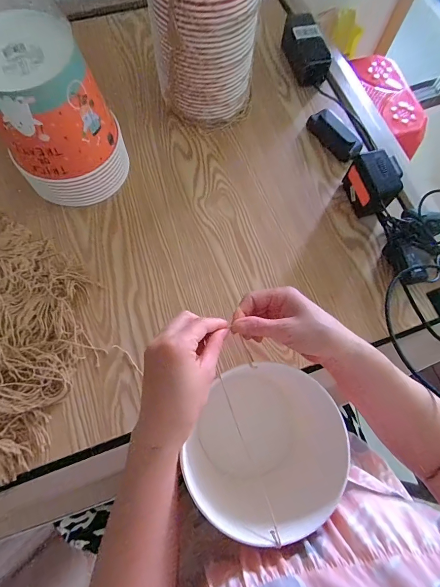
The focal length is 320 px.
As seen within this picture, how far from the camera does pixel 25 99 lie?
1.180ft

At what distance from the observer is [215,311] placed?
482 millimetres

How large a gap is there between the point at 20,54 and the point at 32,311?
0.311 metres

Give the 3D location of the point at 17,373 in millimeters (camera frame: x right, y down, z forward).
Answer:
(-260, 102, 414)

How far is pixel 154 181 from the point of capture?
552mm

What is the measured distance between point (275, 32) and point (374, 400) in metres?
0.729

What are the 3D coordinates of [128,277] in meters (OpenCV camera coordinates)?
(-0.140, -0.025, 0.497)

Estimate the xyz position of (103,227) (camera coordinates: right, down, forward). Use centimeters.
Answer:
(-18.8, -10.7, 52.1)

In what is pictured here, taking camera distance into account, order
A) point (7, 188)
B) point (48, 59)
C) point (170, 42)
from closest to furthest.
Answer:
point (48, 59) → point (170, 42) → point (7, 188)

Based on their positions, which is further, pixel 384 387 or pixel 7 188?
pixel 7 188

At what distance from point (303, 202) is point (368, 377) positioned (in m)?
0.324

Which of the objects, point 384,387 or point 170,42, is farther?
point 170,42

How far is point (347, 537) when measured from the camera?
286 millimetres

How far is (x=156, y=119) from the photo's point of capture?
23.42 inches

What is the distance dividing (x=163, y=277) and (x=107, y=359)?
0.143 m

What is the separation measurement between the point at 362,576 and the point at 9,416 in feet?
1.355

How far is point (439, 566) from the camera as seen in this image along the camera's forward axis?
0.768ft

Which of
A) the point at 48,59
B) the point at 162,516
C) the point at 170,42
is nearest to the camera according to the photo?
the point at 162,516

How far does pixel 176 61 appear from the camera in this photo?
49.4cm

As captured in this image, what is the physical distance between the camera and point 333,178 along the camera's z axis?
0.563 m

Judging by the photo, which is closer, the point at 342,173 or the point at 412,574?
the point at 412,574

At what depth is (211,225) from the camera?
20.88 inches

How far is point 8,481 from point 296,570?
353 millimetres
